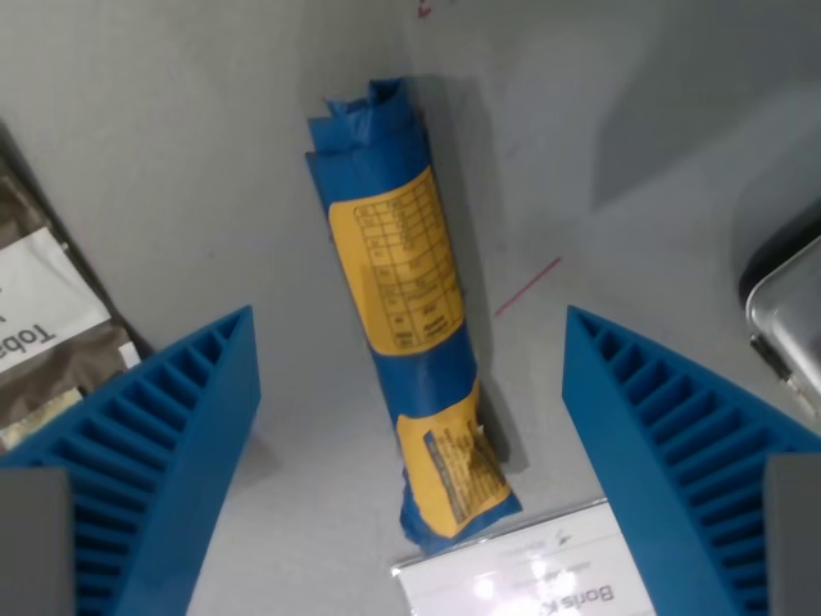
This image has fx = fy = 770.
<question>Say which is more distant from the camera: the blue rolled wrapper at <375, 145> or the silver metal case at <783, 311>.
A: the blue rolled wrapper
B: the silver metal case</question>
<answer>B</answer>
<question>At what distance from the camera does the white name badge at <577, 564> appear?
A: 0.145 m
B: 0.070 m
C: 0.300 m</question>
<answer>C</answer>
